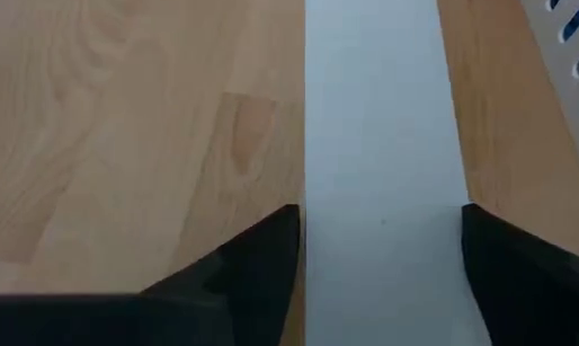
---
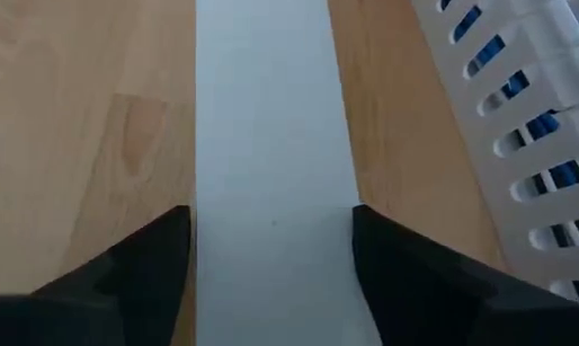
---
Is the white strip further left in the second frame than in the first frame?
Yes
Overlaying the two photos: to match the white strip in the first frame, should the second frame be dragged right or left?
Right
